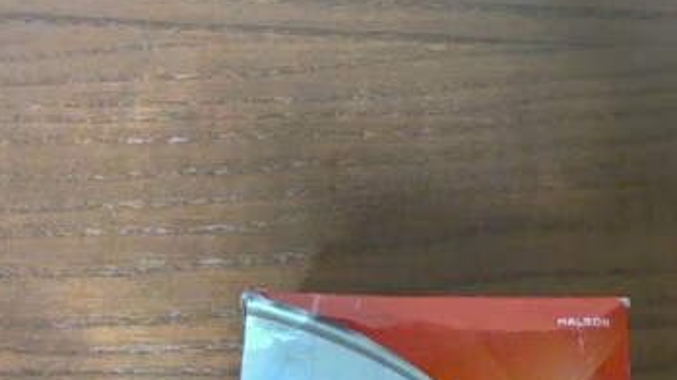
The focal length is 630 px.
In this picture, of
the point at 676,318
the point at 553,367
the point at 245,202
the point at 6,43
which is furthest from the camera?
the point at 6,43

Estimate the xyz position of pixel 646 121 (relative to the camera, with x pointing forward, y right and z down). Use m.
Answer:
(0.148, 0.076, -0.017)

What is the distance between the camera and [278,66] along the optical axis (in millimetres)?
166

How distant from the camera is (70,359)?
5.88 inches

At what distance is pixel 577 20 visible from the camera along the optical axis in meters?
0.16

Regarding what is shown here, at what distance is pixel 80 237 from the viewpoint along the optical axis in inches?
6.22

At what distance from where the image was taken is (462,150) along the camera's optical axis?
6.00 inches

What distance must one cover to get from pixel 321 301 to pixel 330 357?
11 mm

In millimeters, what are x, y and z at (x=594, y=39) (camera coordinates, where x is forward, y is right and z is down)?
(156, 65, -38)

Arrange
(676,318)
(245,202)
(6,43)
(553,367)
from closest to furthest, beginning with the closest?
1. (553,367)
2. (676,318)
3. (245,202)
4. (6,43)

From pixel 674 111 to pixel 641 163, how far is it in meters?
0.02

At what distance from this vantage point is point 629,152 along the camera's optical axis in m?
0.15

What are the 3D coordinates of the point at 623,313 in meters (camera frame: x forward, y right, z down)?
(0.105, 0.051, 0.022)

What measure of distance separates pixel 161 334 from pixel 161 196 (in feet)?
0.11

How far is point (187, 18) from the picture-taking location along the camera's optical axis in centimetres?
17.3

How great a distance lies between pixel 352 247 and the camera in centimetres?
14.9

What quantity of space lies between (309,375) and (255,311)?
0.63 inches

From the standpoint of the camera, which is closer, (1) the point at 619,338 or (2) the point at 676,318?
(1) the point at 619,338

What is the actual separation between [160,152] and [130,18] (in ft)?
0.13

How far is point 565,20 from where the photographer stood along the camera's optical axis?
6.27 inches

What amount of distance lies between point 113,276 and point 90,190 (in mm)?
22

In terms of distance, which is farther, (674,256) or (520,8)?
(520,8)
